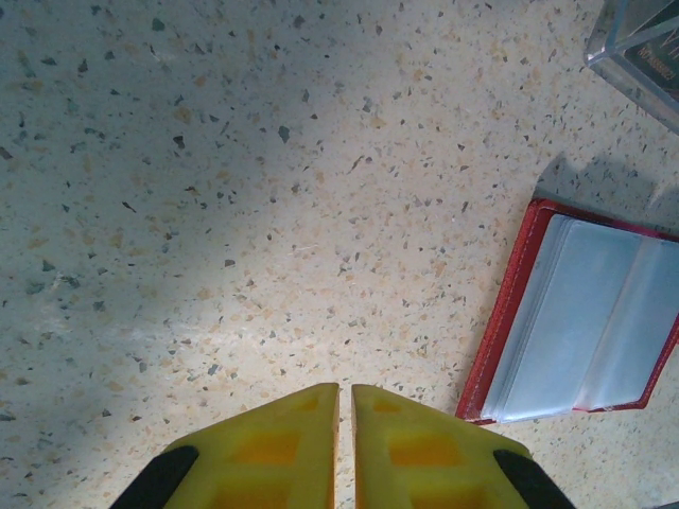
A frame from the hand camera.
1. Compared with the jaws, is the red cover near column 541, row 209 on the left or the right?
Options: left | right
right
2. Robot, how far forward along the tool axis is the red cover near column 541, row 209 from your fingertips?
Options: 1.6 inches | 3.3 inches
3.3 inches
